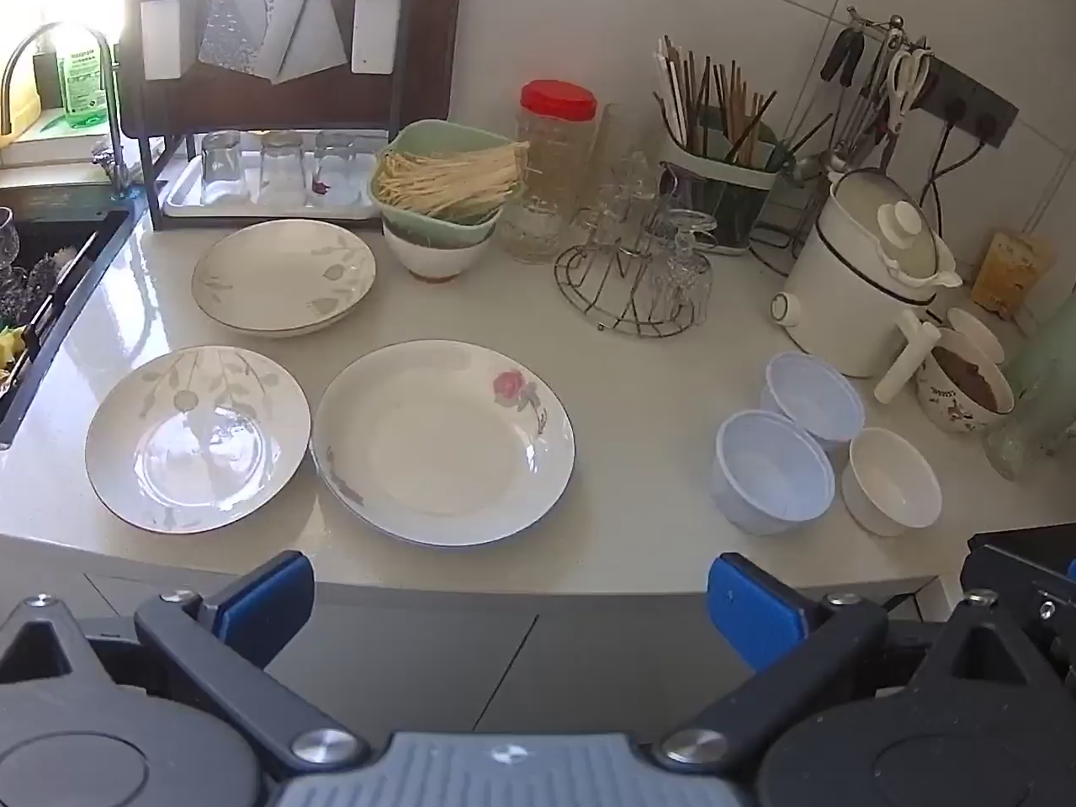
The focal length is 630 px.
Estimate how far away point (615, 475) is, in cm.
52.0
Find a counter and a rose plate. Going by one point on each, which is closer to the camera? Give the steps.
Counter: at (598, 390), depth ~ 58.6 cm
Rose plate: at (442, 444), depth ~ 50.4 cm
Comparison: 50.4 < 58.6
Answer: rose plate
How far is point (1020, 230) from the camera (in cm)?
87.0
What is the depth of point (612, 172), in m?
0.637
